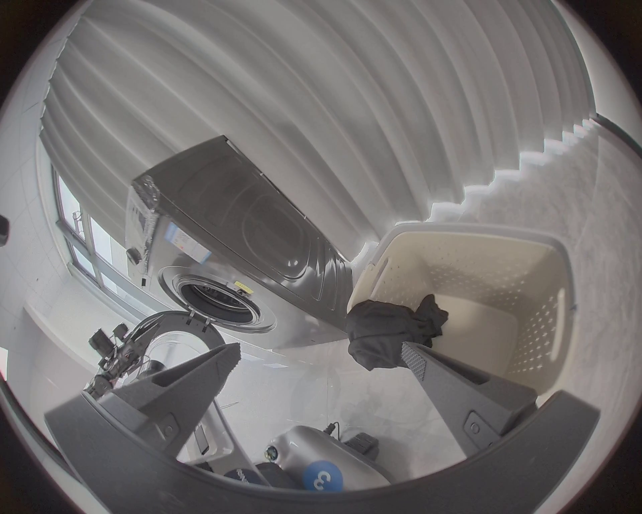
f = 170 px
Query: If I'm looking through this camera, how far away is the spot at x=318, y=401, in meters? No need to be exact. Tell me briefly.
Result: The z-distance from the camera to the spot at x=318, y=401 is 0.57 m.
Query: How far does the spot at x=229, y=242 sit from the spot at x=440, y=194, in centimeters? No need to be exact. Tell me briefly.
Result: From the spot at x=440, y=194 to the spot at x=229, y=242 it is 85 cm.
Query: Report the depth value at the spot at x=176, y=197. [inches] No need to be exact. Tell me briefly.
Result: The spot at x=176, y=197 is at a depth of 12 in.
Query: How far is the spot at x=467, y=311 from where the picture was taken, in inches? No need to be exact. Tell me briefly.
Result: The camera sees the spot at x=467, y=311 at a depth of 17 in.
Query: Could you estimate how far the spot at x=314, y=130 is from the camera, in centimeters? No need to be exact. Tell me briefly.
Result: Measured from the camera, the spot at x=314, y=130 is 52 cm away.
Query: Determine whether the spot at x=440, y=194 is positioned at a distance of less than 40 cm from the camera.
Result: No
